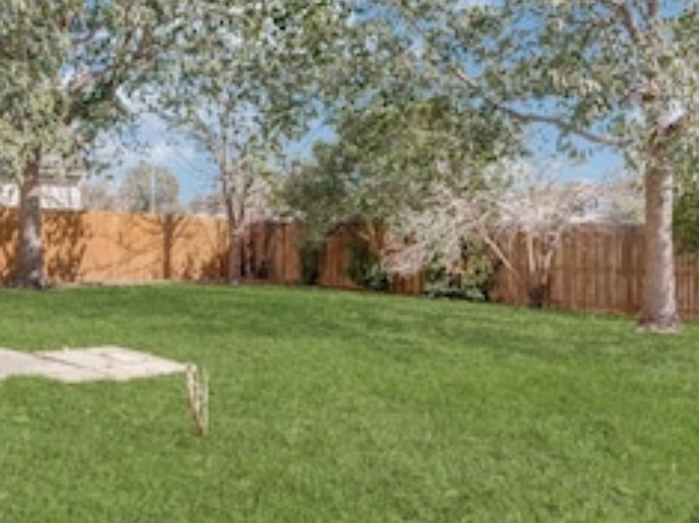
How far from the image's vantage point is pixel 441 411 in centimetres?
529

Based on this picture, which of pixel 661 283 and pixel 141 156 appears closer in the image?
pixel 661 283

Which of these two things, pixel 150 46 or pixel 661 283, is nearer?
pixel 661 283

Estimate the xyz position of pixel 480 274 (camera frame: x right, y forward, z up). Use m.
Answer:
(2.20, 15.57, -0.22)

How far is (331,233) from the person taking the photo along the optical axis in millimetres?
18281

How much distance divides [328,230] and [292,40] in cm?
504

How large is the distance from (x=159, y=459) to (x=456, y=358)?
4.03 metres

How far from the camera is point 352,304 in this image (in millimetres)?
12764

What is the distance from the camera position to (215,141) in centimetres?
1927

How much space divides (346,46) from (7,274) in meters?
9.31

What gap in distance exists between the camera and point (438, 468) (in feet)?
13.5

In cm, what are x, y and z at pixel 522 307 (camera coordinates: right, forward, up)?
(270, 1447, -73)

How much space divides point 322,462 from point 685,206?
32.6 feet

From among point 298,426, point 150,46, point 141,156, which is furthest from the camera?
point 141,156

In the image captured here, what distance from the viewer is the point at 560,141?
10.8 meters

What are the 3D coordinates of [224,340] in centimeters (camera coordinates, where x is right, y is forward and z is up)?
(-123, 800, -75)

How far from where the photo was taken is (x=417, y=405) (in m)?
5.44

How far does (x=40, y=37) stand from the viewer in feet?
38.4

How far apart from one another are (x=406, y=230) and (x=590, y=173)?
320 centimetres

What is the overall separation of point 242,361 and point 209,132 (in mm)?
13051

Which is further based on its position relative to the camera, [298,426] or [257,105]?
[257,105]

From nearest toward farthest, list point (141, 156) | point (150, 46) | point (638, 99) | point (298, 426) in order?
point (298, 426)
point (638, 99)
point (150, 46)
point (141, 156)

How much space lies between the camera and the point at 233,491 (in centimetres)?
356
